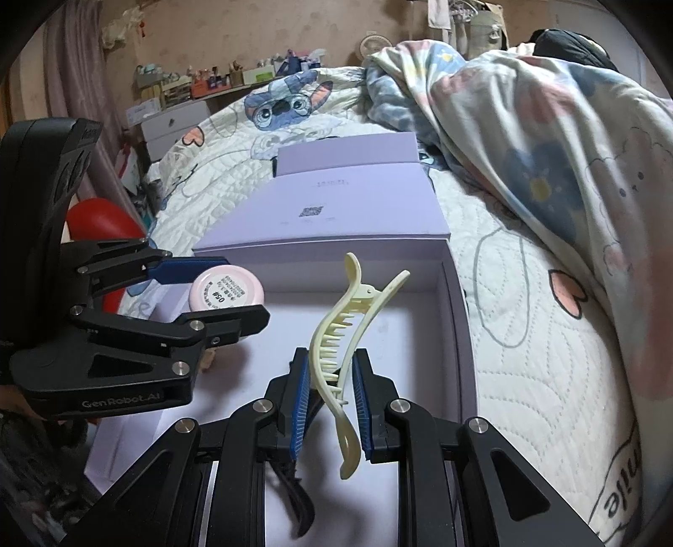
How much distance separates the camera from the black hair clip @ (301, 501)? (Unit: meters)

Its depth is about 0.103 m.

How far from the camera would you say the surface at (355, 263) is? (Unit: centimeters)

The camera is 13.1 cm from the surface at (355, 263).

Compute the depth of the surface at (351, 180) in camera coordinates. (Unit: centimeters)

About 28.4 cm.

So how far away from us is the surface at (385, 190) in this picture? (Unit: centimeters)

Close to 23.7 cm.

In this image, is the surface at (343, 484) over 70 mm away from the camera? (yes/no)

yes

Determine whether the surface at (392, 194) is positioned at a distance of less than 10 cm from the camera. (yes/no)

no

